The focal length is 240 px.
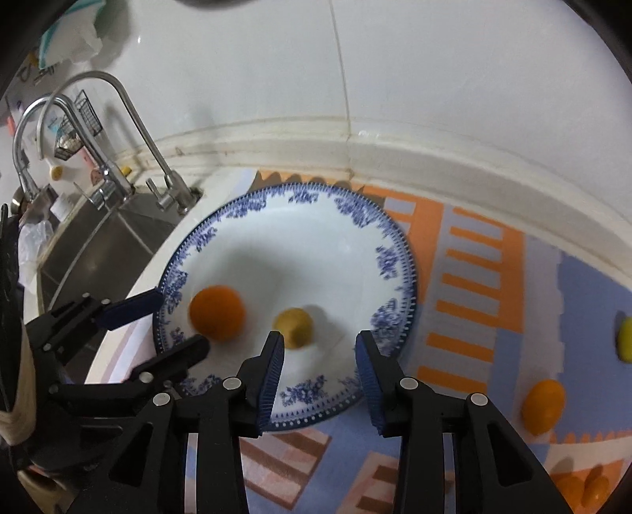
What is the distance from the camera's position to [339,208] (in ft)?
0.688

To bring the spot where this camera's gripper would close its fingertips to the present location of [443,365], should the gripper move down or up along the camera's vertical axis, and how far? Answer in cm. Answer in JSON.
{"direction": "down", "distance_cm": 2.3}

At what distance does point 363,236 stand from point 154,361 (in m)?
0.168

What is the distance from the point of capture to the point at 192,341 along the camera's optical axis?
0.393ft

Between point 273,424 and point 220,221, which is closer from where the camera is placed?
point 273,424

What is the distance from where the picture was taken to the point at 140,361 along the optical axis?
6.57 inches

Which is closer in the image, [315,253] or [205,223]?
[315,253]

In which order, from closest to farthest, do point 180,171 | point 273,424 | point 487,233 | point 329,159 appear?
point 273,424 < point 487,233 < point 329,159 < point 180,171

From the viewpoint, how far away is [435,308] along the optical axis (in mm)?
156

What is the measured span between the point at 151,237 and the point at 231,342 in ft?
0.792

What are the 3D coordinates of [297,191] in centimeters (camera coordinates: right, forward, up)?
(-2.2, 23.1, 8.0)

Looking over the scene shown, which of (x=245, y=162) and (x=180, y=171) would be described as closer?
(x=245, y=162)

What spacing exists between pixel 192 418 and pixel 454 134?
10.42 inches

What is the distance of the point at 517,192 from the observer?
0.546 feet

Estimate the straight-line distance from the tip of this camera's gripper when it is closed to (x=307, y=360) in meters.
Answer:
0.028

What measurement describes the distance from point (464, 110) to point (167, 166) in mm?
340

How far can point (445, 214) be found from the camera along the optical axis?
0.195 metres

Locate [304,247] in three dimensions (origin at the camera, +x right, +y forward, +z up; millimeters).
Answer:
(-13, 199, 20)

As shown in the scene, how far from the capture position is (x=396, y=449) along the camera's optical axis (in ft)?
0.363

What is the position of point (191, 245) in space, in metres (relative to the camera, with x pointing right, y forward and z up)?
(-0.126, 0.215, 0.026)

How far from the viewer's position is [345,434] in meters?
0.122

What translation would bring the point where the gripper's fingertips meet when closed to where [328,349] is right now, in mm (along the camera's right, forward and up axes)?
(5, 19, -12)

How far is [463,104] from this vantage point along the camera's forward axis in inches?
5.65

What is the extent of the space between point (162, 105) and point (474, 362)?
0.511m

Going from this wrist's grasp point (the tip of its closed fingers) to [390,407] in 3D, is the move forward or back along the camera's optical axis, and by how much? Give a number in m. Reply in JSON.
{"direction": "back", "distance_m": 0.058}

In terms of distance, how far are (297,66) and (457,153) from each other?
0.176m

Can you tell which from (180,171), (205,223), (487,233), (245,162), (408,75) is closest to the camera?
(408,75)
